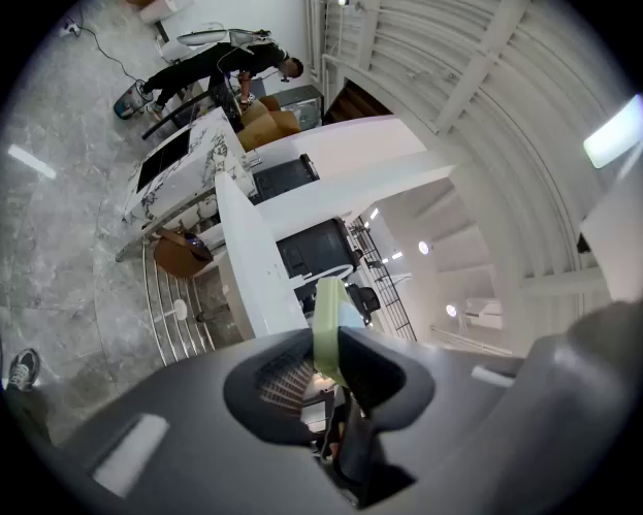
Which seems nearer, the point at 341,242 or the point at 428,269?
the point at 341,242

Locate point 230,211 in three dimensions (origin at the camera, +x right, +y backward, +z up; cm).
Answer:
(-29.1, -44.3, 14.8)

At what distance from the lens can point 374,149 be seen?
1.508m

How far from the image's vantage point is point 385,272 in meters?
5.784

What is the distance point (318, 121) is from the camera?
1.849 meters

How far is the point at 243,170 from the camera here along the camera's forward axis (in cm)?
75.8

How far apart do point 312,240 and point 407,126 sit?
5.863 feet

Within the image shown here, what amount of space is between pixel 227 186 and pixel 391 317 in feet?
20.977

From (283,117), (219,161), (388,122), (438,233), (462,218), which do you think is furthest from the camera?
(438,233)

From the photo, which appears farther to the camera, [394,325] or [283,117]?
[394,325]

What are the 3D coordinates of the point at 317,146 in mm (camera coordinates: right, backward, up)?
(-44, -1437, 1189)

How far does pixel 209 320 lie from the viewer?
682 millimetres

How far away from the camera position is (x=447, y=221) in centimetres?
456.1

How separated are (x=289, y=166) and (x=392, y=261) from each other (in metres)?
5.554

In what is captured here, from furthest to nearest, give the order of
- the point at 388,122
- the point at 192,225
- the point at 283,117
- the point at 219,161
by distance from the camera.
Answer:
the point at 388,122
the point at 283,117
the point at 192,225
the point at 219,161

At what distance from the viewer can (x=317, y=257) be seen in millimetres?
1235

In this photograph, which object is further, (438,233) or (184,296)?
(438,233)

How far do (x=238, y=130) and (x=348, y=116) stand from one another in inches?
73.42

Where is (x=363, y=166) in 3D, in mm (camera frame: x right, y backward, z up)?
(303, -994, 650)

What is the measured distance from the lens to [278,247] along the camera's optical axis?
3.965 ft

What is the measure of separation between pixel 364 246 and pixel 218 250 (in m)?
5.609

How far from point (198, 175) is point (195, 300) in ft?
2.345

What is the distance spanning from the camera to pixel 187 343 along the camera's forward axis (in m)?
0.594
